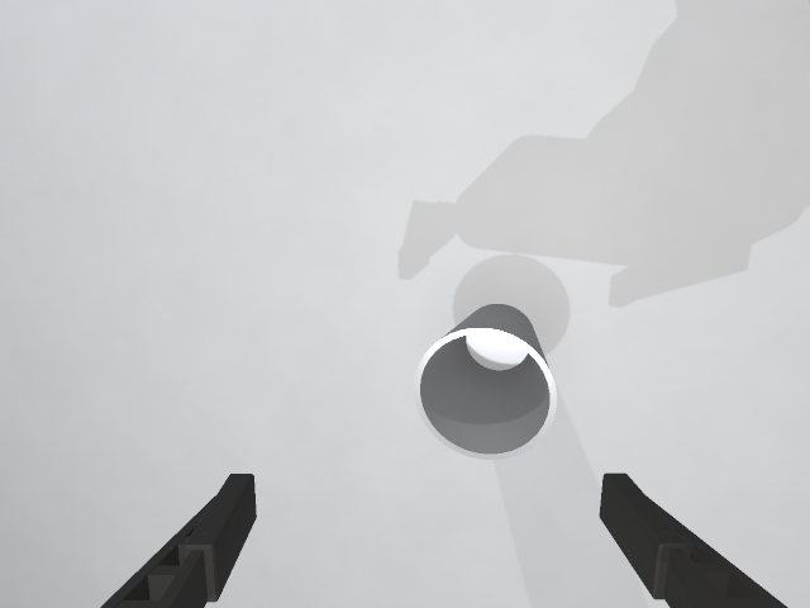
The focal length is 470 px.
To line up with the cup located at (x=487, y=385), the gripper must shift right.
Measured against the claw, the surface at (x=77, y=426) lies left.
The distance from the fingertips to the surface at (x=279, y=318) is 22.3 cm.
